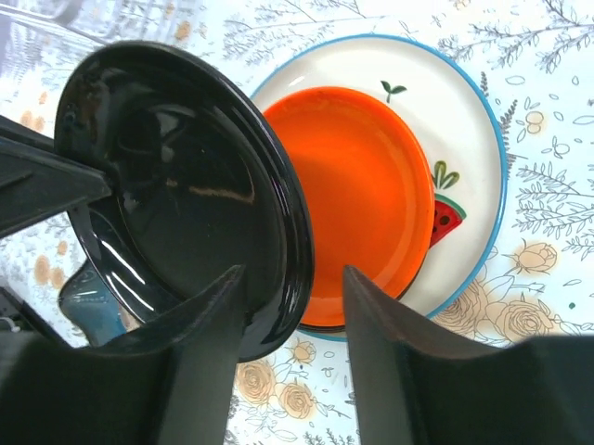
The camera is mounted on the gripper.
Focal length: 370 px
Measured along the approach axis, the fingertips are short of the black plate at (207, 199) by 3.8 cm.
The TCP must translate sideways to align with the watermelon slice at (450, 215), by 9.4 cm right.
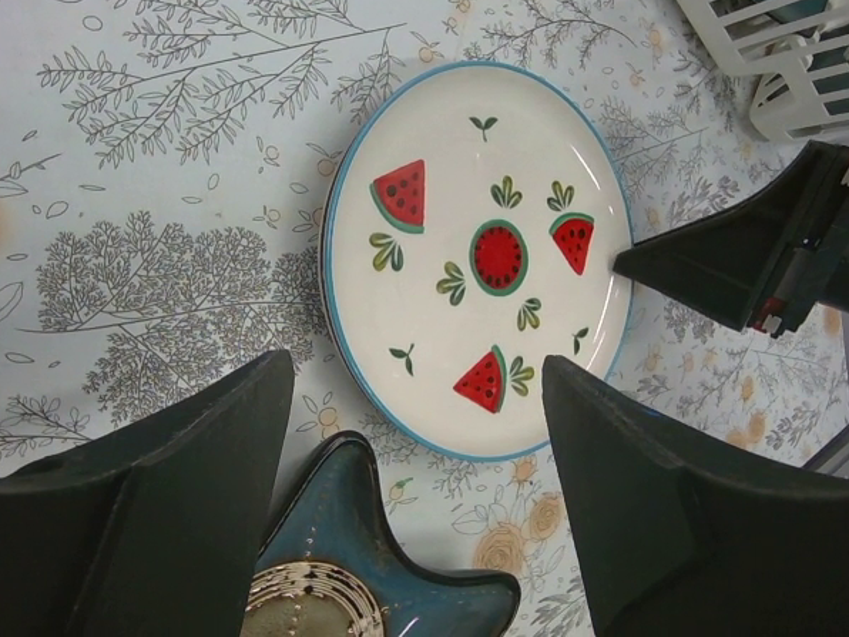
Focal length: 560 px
Measured along the approach axis, the fingertips are short of the plate at (477, 227) by 13.7 cm.
The TCP must translate sideways to align with the plate at (477, 227), by 3.1 cm right.
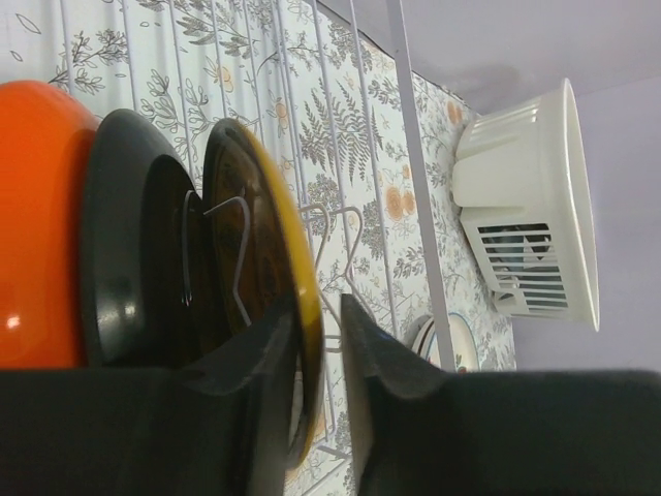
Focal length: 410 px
Measured along the approach axis, the fingertips are short of the dish at (46, 129) by 0.8 cm.
The TCP must translate sideways to align with the dish at (46, 129), by 6.9 cm left.
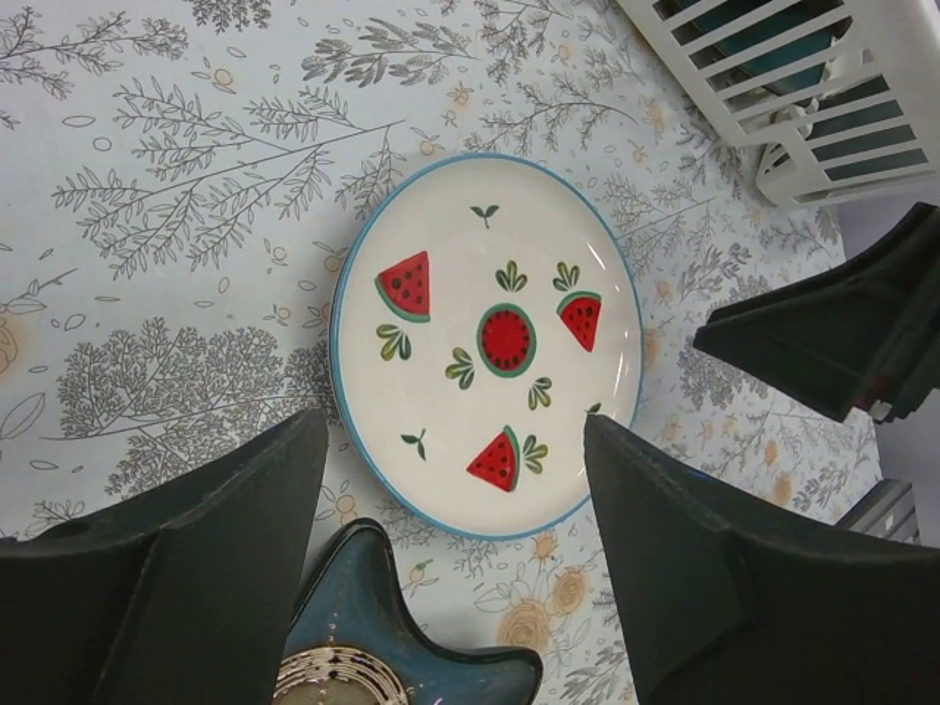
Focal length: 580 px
Measured along the approach axis, the fingertips are short of the white slotted basket at (849, 135) by 28.6 cm.
The TCP must translate sideways to align with the white slotted basket at (849, 135), by 26.8 cm right.
